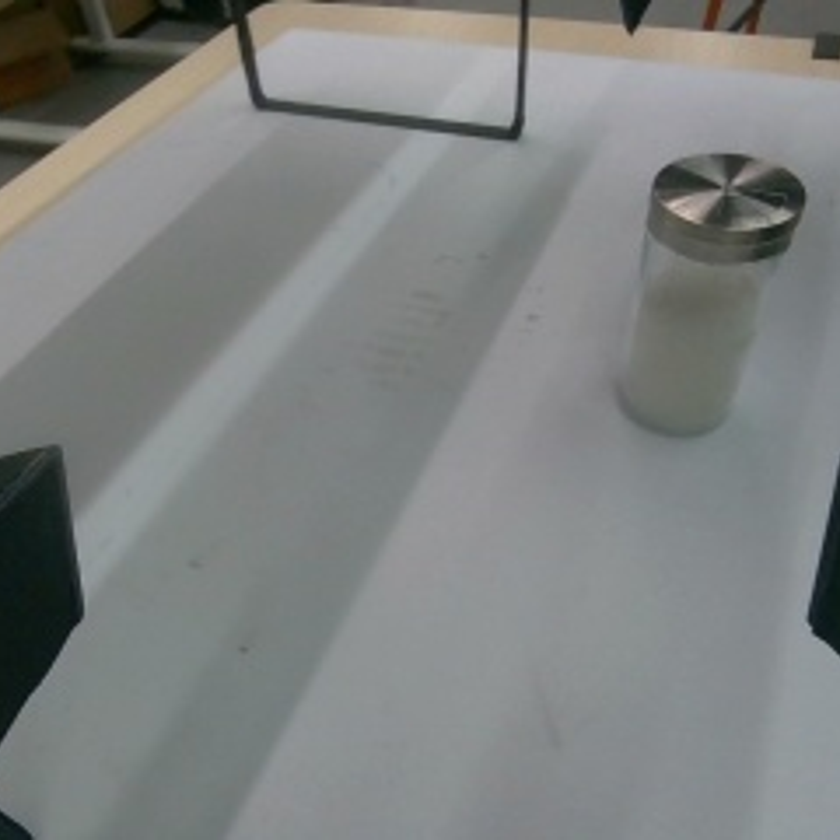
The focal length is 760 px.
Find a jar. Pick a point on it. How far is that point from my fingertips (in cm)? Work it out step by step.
Where the fingertips would meet: pixel (429, 470), depth ≈ 11.4 cm
Jar: pixel (705, 295), depth ≈ 23.0 cm
Ahead = object depth − fingertip depth = 23.0 − 11.4 = 11.6 cm
Right of the fingertips ≈ 9.4 cm
Down from the fingertips ≈ -4.5 cm
Distance = √(ahead² + right² + down²) = √(11.6² + 9.4² + (-4.5)²) = 15.6 cm
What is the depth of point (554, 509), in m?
0.251
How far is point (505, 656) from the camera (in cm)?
21.8
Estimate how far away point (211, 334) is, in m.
0.329
